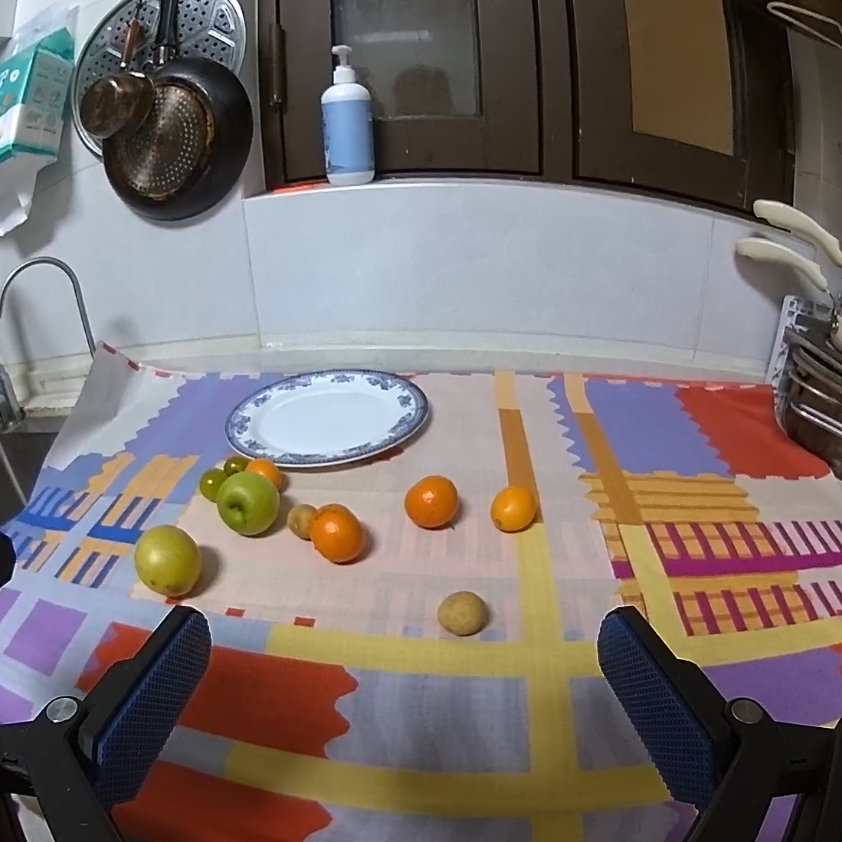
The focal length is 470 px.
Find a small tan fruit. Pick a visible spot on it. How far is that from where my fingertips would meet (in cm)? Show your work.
Where the fingertips would meet: at (408, 598), depth ≈ 12.9 cm
Small tan fruit: at (463, 613), depth ≈ 26.6 cm
Ahead = object depth - fingertip depth = 26.6 - 12.9 = 13.7 cm
Right of the fingertips ≈ 3.4 cm
Down from the fingertips ≈ 4.8 cm
Straight-line distance = sqrt(ahead^2 + right^2 + down^2) = sqrt(13.7^2 + 3.4^2 + 4.8^2) = 14.9 cm
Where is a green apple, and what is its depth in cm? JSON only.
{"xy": [246, 496], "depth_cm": 33.6}
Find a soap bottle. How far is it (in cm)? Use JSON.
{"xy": [348, 101], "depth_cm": 42.0}
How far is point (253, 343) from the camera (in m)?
0.61
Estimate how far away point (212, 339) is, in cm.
60.8
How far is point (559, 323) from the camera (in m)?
0.55
